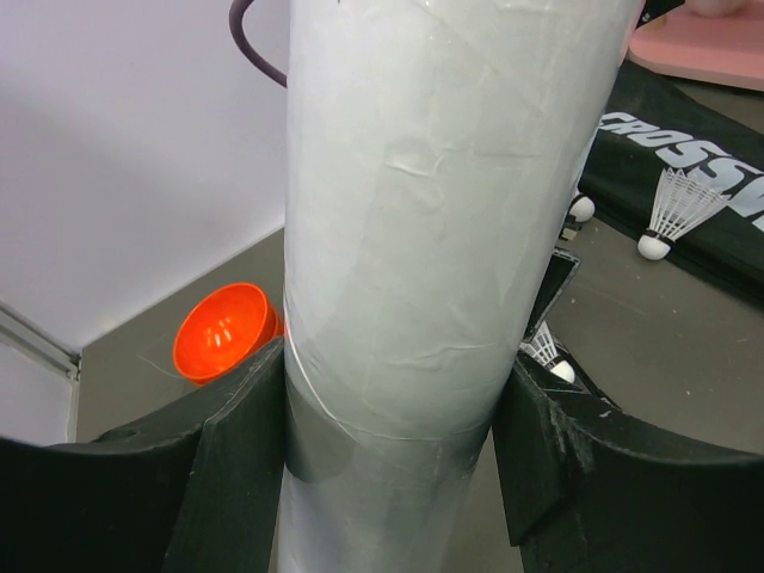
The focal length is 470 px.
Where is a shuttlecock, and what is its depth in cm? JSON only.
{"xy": [685, 203], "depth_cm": 42.4}
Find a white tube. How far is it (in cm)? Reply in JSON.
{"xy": [444, 116], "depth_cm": 6.7}
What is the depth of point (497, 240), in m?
0.08
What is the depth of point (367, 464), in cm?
10.6
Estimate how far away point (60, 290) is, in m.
0.65
